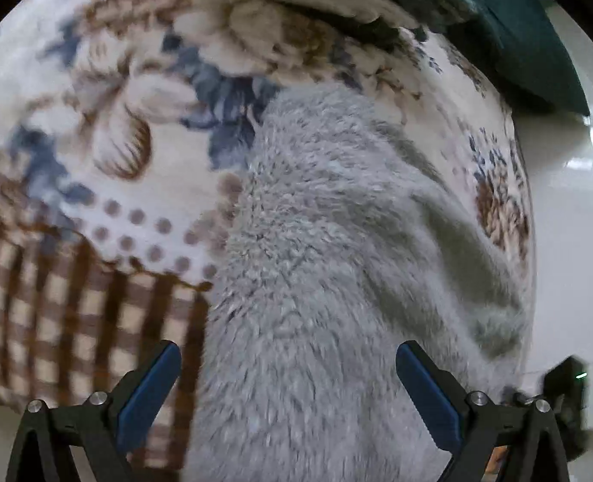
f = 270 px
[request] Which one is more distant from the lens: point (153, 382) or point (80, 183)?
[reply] Point (80, 183) is the more distant one.
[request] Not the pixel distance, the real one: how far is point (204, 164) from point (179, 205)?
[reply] I get 3.4 centimeters.
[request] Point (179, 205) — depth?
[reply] Looks like 15.8 centimeters.
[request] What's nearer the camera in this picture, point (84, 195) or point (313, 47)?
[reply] That's point (84, 195).
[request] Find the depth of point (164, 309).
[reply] Roughly 14.5 centimeters from the viewpoint.
